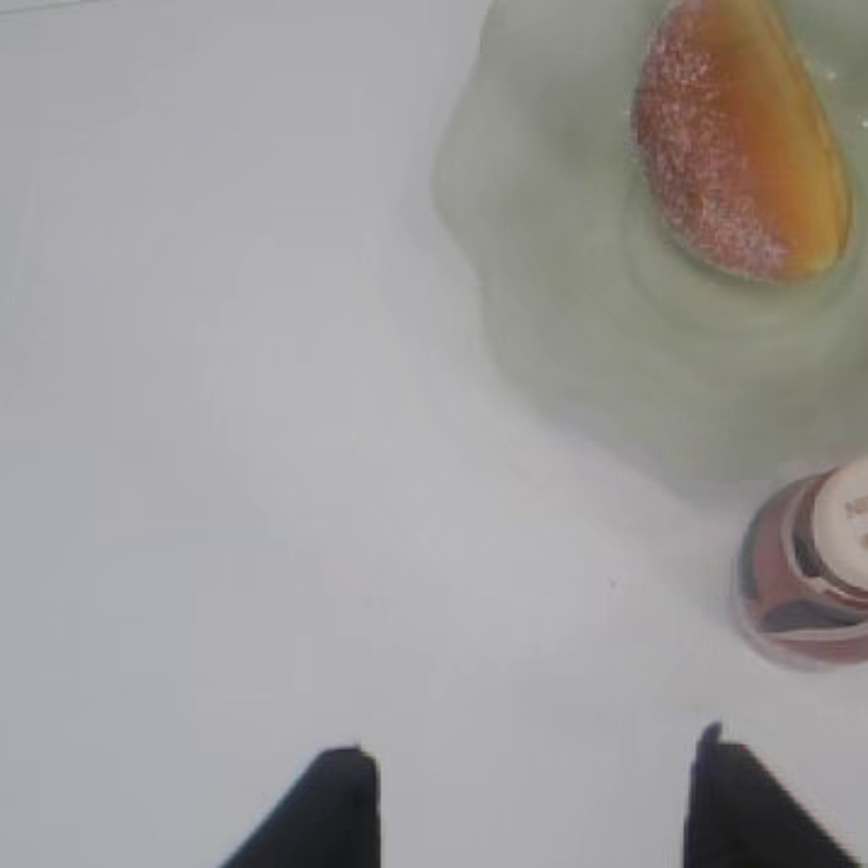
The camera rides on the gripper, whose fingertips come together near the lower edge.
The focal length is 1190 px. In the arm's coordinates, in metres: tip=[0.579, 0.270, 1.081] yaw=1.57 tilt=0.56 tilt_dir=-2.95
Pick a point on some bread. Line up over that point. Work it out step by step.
Bread: pixel (735, 144)
Where the gripper would land: (620, 761)
Error right in the image ~ 0.041 m
Error up in the image ~ 0.204 m
Image right, in the arm's axes = (cos(yaw), sin(yaw)) = (cos(1.57), sin(1.57)) = (0.001, 1.000)
Image up, in the arm's axes = (-sin(yaw), cos(yaw)) = (-1.000, 0.001)
Move = error right * image right + error up * image up = 0.041 * (0.001, 1.000) + 0.204 * (-1.000, 0.001) = (-0.204, 0.041) m
New position = tip + move = (0.579, 0.270) + (-0.204, 0.041) = (0.375, 0.311) m
Distance to move = sqrt((-0.204)**2 + 0.041**2) = 0.208 m
Lined up already (within 0.02 m)? 0.208 >= 0.02, so no
